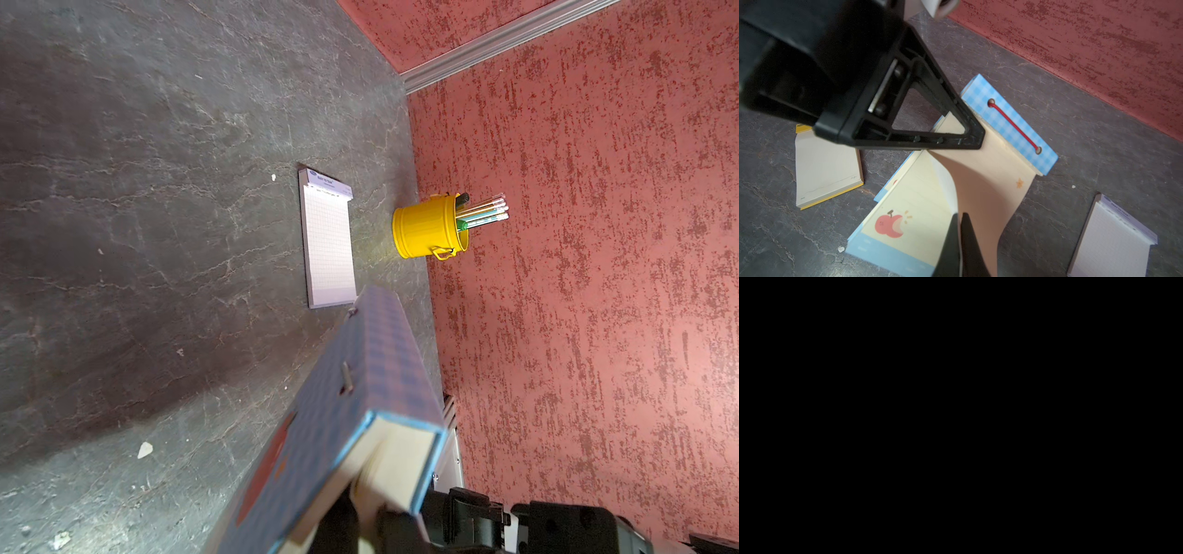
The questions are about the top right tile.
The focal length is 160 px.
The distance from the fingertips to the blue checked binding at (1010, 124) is 2.8 in.
